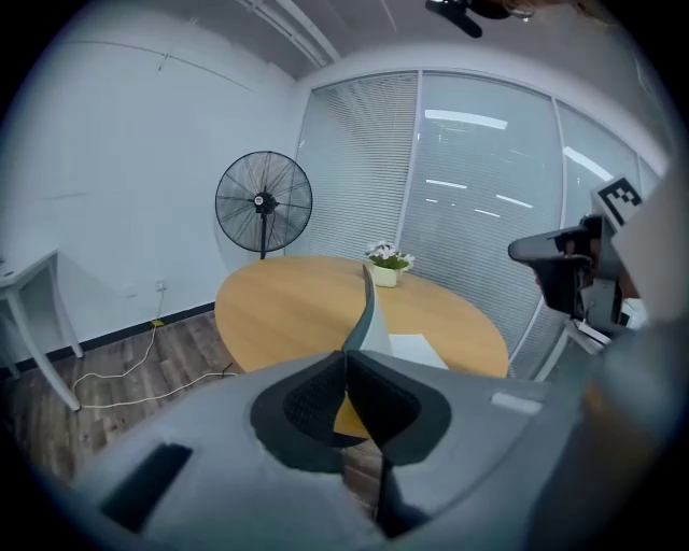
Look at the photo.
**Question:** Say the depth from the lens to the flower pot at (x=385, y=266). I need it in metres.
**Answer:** The camera is separated from the flower pot at (x=385, y=266) by 0.636 m.

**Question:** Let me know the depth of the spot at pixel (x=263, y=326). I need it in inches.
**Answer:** The estimated depth of the spot at pixel (x=263, y=326) from the camera is 11.1 in.

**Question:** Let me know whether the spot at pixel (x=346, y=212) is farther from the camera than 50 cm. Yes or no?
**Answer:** Yes.

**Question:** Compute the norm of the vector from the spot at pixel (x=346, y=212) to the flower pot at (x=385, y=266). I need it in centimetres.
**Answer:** From the spot at pixel (x=346, y=212) to the flower pot at (x=385, y=266) it is 74.1 cm.

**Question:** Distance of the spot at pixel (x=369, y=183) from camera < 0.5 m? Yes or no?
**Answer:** No.

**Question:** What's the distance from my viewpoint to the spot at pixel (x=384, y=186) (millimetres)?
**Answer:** From the lens, the spot at pixel (x=384, y=186) is about 1048 mm away.

